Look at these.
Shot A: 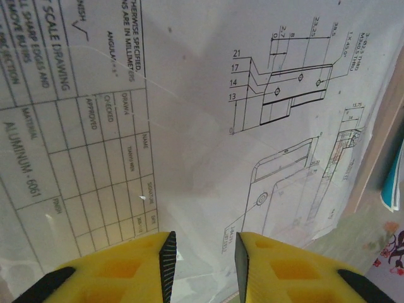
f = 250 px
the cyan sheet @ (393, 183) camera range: 9.1 in
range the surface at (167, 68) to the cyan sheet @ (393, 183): 10.0 in
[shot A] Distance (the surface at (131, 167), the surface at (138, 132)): 0.5 in
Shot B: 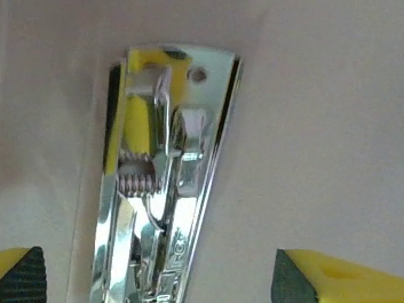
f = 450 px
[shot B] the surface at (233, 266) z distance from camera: 6.2 in
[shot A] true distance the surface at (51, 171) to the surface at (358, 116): 6.6 in
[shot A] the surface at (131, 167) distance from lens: 3.0 in
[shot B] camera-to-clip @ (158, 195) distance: 4.8 in
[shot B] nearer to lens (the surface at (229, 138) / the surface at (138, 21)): The surface at (138, 21)
